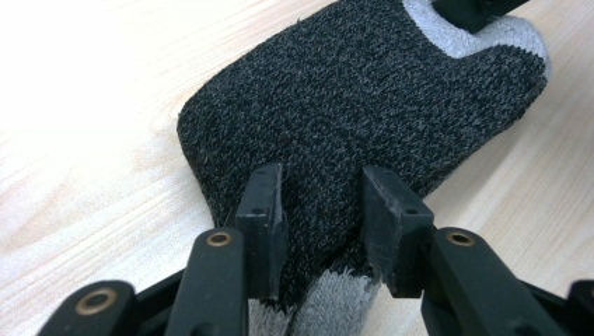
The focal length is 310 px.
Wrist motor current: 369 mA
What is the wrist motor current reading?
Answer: The wrist motor current is 369 mA.
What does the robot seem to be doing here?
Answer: It seems to be handling a soft knitted item, perhaps to fold or straighten it.
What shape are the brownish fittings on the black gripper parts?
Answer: Small and round
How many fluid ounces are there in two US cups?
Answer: There are 16 US fluid ounces in two US cups.
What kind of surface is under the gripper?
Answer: It is a pale, light-coloured surface with a wood-like grain.
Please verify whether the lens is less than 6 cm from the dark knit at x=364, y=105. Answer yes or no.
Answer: no
